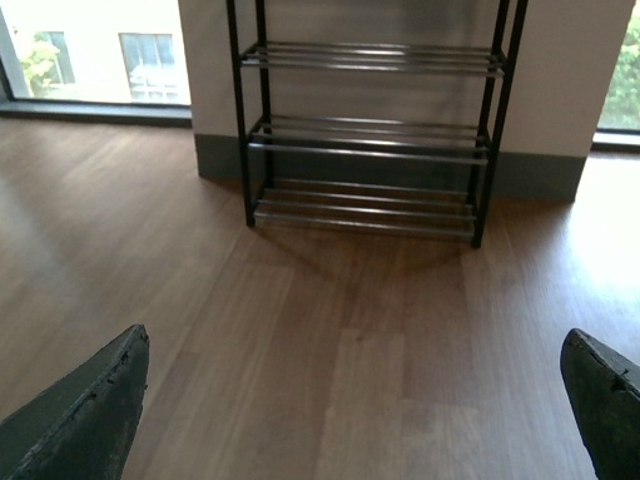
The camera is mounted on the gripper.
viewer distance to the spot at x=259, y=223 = 1068mm.
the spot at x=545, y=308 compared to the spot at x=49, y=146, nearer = The spot at x=545, y=308.
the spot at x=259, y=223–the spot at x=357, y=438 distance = 539mm.
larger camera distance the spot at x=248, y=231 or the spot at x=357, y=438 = The spot at x=248, y=231.
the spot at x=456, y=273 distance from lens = 928mm.
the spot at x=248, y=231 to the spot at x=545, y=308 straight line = 582mm.
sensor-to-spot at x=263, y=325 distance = 819mm.
